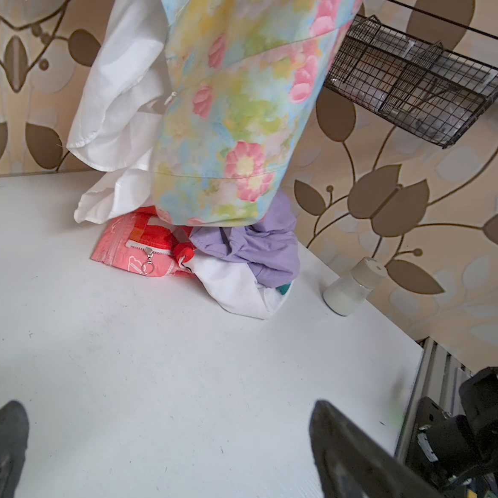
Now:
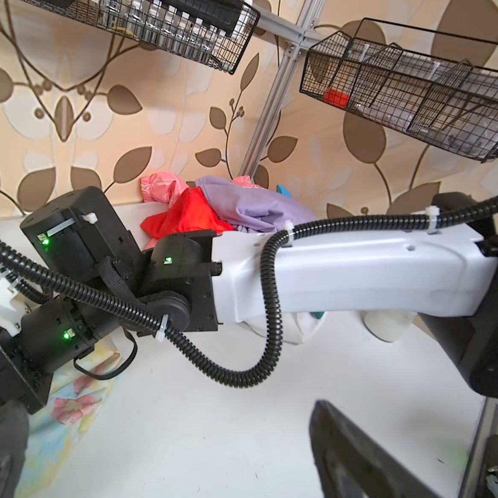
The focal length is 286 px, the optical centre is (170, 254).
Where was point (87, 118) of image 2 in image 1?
[44, 67]
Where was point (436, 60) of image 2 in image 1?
[410, 39]
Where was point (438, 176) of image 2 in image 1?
[399, 159]
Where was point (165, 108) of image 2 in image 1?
hidden
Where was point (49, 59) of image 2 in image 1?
out of view
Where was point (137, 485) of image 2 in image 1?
[103, 471]
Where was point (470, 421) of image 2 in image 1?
[407, 385]
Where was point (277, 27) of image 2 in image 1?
out of view
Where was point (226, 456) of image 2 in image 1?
[194, 434]
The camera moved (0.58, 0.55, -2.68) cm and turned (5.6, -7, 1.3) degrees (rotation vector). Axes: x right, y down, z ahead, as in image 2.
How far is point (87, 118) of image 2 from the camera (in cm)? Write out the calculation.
Same point in image 1: (44, 67)
Lens distortion: small, but non-square pixels can throw off triangulation
Estimated depth: about 56.1 cm
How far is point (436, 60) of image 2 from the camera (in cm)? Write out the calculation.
Same point in image 1: (410, 39)
Lens distortion: small, but non-square pixels can throw off triangulation
Estimated depth: about 53.9 cm
